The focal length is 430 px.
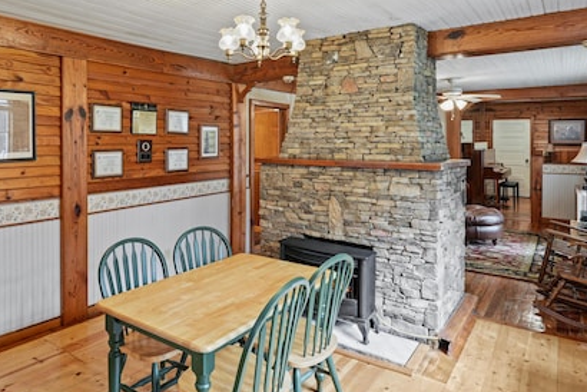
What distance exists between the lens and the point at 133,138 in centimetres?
412

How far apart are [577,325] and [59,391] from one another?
395 cm

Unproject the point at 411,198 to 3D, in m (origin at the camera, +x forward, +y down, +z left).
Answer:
(3.59, 0.01, -0.92)

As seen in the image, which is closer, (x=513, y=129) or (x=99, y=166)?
(x=99, y=166)

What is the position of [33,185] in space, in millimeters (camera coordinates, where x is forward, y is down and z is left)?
(3306, -85, 2115)

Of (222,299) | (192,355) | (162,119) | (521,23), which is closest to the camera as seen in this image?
(192,355)

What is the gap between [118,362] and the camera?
7.21 feet

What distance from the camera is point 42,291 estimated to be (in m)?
3.45

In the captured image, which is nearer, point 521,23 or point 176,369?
point 176,369

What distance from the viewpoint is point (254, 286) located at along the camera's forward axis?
8.31ft

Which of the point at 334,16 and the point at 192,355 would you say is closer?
the point at 192,355

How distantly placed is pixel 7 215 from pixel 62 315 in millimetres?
1010

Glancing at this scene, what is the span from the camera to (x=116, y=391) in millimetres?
2224

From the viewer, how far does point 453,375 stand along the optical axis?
318cm

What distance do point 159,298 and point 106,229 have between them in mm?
1951

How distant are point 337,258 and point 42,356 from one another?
7.81 feet

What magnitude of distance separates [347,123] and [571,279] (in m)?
2.34

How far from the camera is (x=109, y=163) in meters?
3.88

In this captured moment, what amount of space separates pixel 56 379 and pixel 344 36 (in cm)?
353

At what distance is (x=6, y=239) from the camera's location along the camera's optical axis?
10.4ft

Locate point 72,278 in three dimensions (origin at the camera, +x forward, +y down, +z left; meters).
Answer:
(3.64, 0.72, 1.93)

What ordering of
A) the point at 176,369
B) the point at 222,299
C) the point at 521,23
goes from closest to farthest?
the point at 222,299 < the point at 176,369 < the point at 521,23

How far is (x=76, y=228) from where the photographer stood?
3623mm
